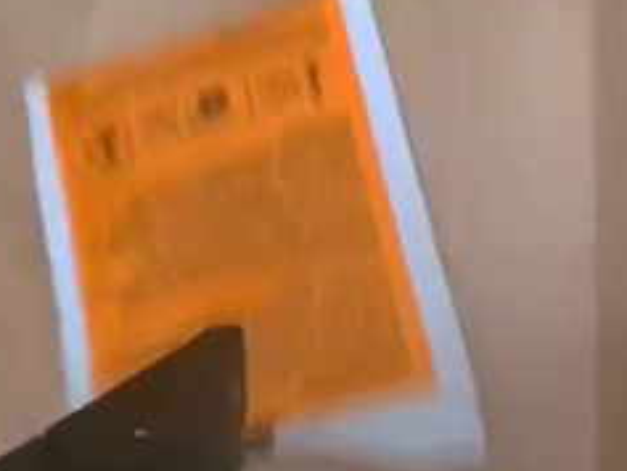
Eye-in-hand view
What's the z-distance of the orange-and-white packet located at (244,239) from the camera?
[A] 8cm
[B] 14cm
[B] 14cm
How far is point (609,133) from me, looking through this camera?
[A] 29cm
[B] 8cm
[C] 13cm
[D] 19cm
[C] 13cm
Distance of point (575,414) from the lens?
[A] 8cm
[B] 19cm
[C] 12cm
[C] 12cm
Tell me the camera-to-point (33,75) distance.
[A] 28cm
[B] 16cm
[B] 16cm
